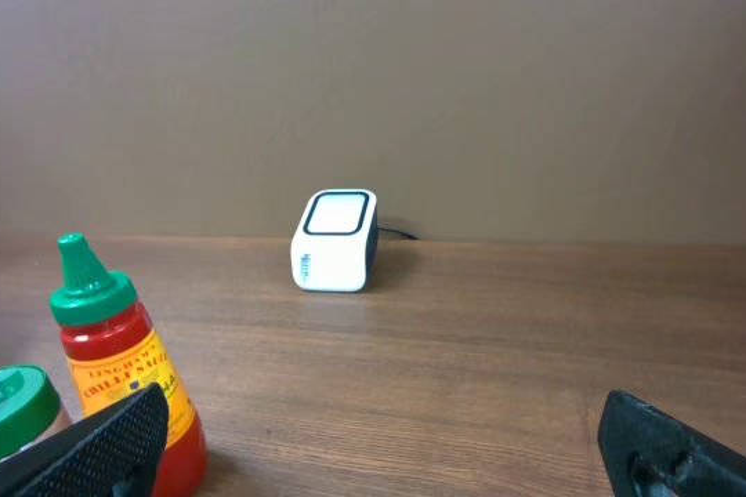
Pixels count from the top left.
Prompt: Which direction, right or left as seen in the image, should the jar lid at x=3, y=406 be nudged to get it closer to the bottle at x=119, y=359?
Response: right

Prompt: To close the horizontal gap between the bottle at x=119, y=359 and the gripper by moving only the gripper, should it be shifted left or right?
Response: left

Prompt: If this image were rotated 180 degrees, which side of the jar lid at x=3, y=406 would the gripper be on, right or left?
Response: left

